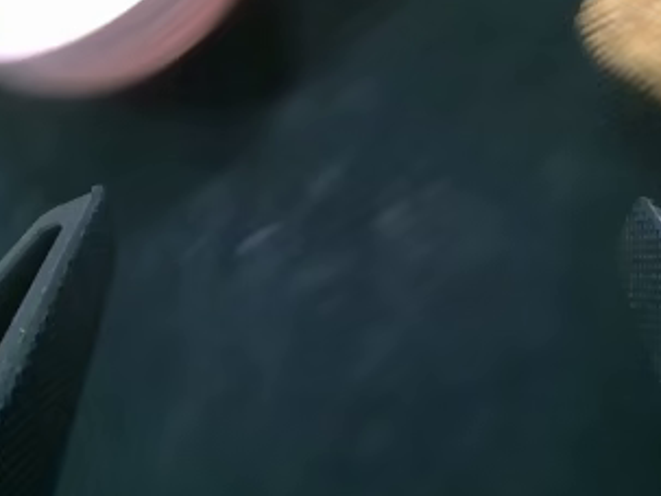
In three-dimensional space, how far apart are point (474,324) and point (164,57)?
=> The distance is about 15.0 cm.
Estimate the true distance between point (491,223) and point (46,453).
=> Roughly 19.3 cm.
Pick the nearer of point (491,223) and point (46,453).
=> Should be point (46,453).
